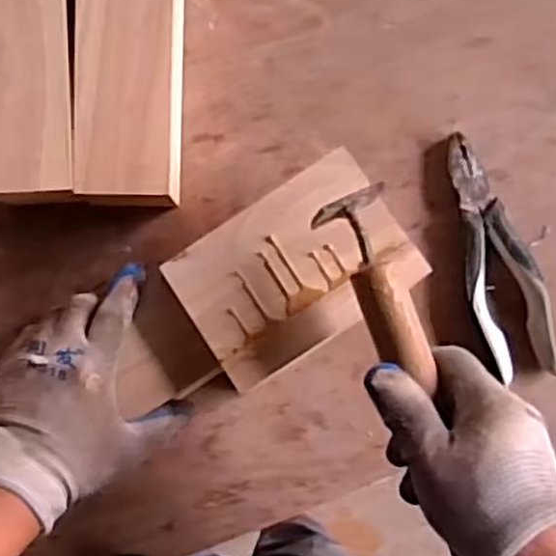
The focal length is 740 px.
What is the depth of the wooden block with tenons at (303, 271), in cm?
50.2
